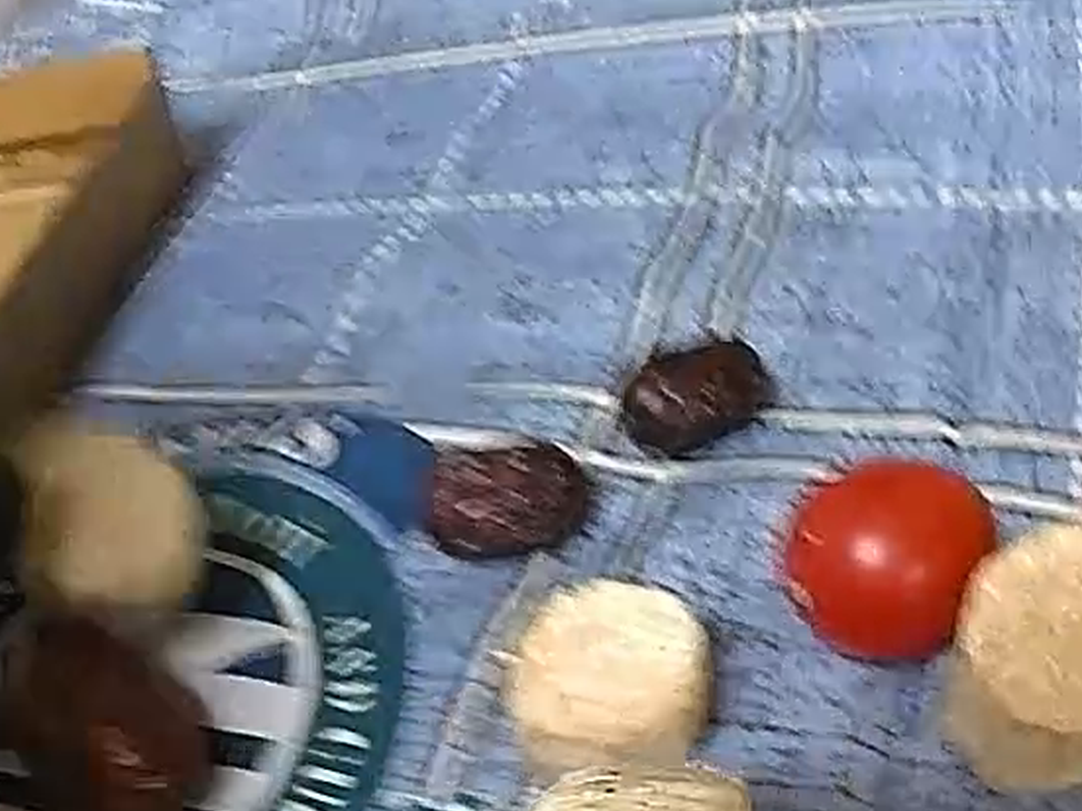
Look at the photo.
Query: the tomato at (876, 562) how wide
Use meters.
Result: 0.026 m
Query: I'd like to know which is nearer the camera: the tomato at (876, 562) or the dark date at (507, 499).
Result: The tomato
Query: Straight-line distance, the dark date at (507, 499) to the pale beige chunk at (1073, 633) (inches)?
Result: 3.7 in
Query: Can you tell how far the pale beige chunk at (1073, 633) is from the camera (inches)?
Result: 5.9 in
